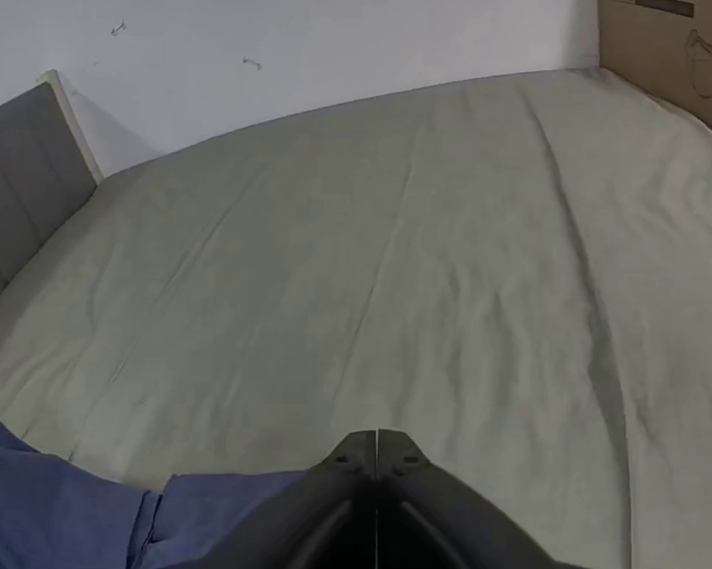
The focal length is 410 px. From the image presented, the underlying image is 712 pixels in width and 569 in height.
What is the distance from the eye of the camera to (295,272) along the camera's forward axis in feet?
1.53

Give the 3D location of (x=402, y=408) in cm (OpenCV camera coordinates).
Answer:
(3.4, 9.4, 30.2)

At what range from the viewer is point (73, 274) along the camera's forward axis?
630 mm

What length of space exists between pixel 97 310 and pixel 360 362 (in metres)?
0.41

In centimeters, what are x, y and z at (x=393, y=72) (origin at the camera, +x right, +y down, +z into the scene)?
(9.1, -53.6, 95.3)

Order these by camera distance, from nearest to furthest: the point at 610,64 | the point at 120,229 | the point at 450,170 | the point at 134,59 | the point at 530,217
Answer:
the point at 530,217
the point at 450,170
the point at 120,229
the point at 610,64
the point at 134,59

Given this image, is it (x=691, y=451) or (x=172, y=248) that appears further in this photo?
(x=172, y=248)

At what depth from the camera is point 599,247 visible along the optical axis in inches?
14.76

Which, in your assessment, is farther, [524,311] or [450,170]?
[450,170]

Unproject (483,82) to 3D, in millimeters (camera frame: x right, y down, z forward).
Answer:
(312, -496, 905)

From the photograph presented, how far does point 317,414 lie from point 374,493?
0.24m

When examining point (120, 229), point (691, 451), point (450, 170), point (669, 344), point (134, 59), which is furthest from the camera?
point (134, 59)

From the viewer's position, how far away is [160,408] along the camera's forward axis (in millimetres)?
355

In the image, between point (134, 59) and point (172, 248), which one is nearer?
point (172, 248)

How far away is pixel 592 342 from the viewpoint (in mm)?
297

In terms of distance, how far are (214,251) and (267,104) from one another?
627mm

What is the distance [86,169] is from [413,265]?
1.10 metres

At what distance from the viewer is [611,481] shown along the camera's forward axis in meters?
0.21

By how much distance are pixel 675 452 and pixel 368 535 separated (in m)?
0.25

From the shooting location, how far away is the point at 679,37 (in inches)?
21.21

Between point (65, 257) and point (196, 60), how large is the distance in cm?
59.7

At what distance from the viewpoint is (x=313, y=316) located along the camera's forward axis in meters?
0.40

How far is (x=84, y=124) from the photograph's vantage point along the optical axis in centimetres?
102.0
